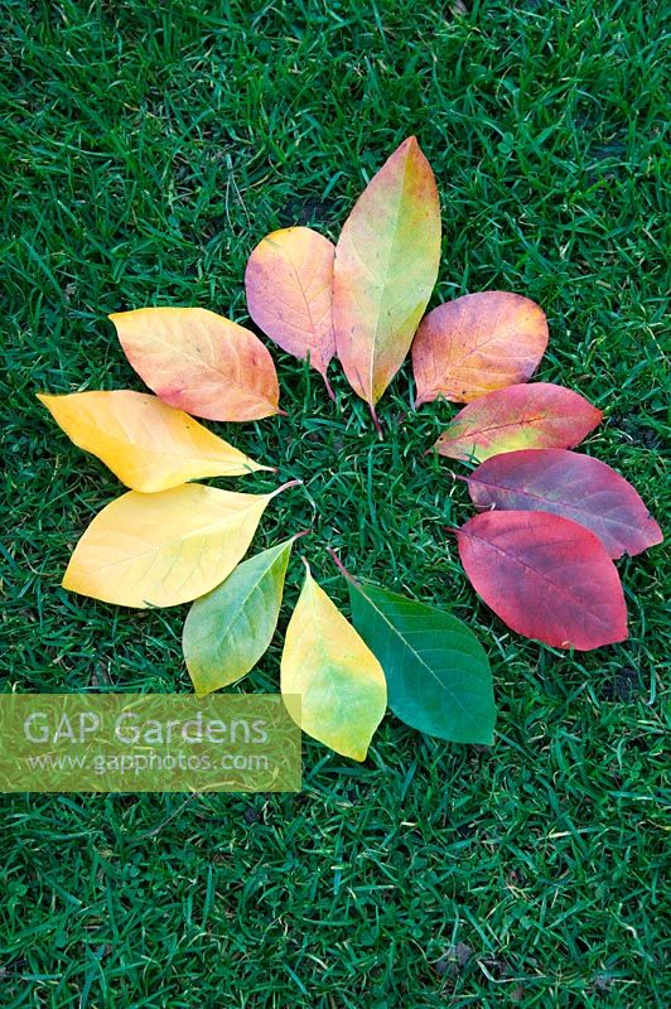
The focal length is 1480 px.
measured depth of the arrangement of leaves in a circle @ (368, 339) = 0.698 m
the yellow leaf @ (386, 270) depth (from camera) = 0.695 m
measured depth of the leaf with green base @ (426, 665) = 0.669 m
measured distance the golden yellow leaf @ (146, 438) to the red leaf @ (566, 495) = 0.197 m
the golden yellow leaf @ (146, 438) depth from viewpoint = 0.684 m
